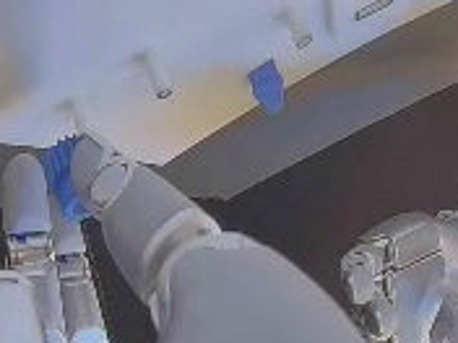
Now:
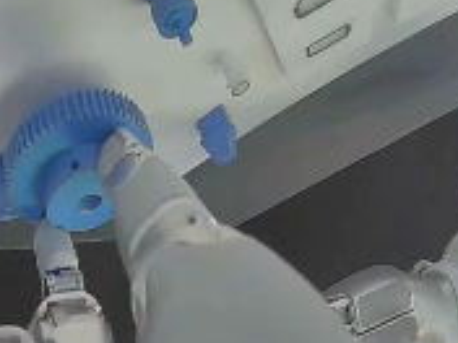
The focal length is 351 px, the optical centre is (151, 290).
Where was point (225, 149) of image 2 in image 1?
[276, 98]
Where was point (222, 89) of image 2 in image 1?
[287, 42]
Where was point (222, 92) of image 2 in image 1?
[285, 44]
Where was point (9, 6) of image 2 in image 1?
out of view
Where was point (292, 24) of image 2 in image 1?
out of view
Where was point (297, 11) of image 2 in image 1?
out of view
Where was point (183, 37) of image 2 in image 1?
out of view
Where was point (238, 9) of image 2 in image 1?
out of view
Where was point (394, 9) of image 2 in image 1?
out of view
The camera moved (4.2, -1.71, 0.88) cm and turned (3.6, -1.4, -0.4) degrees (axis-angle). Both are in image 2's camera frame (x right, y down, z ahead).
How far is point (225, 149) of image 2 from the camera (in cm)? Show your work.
In image 1: (276, 98)
Lens distortion: too large to triangulate
Estimated depth: about 19.6 cm
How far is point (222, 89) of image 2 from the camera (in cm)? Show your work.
In image 1: (287, 42)
Lens distortion: too large to triangulate
Estimated depth: about 17.9 cm
